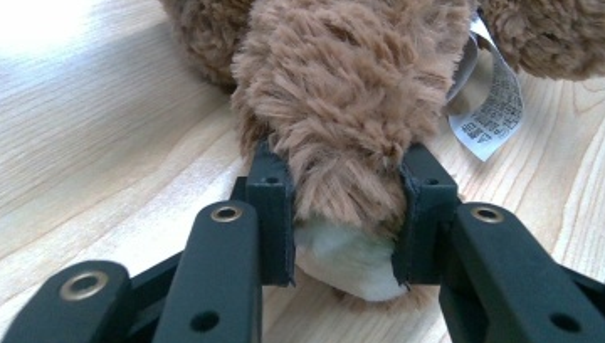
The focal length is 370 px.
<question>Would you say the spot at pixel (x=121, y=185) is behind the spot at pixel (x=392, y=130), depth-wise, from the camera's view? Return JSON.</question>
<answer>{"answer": true}</answer>
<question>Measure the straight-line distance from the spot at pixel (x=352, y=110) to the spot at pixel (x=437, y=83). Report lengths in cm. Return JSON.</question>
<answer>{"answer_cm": 2.4}</answer>
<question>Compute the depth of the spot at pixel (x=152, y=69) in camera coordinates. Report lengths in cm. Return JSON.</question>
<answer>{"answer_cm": 15.9}</answer>
